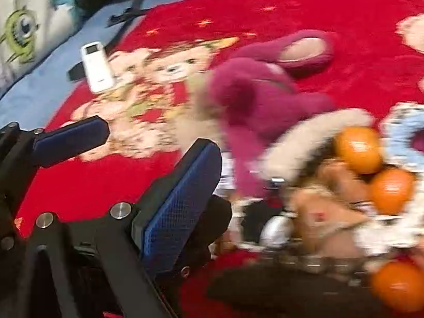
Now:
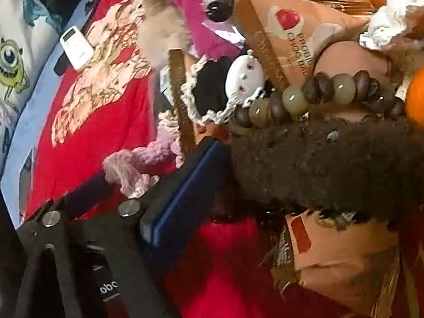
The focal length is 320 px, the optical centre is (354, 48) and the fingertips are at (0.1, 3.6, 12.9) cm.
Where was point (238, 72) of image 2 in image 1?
[275, 227]
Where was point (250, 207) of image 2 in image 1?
[262, 307]
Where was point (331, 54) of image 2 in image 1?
[338, 237]
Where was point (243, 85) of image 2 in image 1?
[277, 235]
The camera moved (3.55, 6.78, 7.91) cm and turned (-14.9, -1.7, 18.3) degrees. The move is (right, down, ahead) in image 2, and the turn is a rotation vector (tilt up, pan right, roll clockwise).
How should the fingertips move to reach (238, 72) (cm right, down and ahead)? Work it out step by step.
In image 1: (275, 227)
Lens distortion: significant, but it mostly cancels in the depth
With the camera's turn undone = (275, 227) rotated by (14.9, 1.7, -18.3) degrees = (334, 142)
Parallax in x = 334 - 238 = 96 px
Pixels from centre = 334 - 354 = -20 px
Depth = (focal length * move right - pixels from centre * move ahead) / parallax = (320 * 3.55 - (-20) * 7.91) / 96 = (1136 - (-158.2)) / 96 = 1294.2 / 96 = 13.5 cm
Right of the camera: about -5.2 cm
Down from the camera: about 1.1 cm
Offset = (right, down, depth) - fingertips = (-5.2, 1.1, 13.5) - (0.1, 3.6, 12.9) = (-5.3, -2.5, 0.6) cm
If I closed now, would that point be between the fingertips? no
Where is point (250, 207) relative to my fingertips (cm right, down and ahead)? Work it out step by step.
In image 1: (262, 307)
Lens distortion: too large to triangulate
Depth: about 11.6 cm
Right of the camera: about -4.4 cm
Down from the camera: about 6.6 cm
Offset = (right, down, depth) - fingertips = (-4.4, 6.6, 11.6) - (0.1, 3.6, 12.9) = (-4.5, 3.0, -1.3) cm
If I closed now, would that point be between the fingertips? no
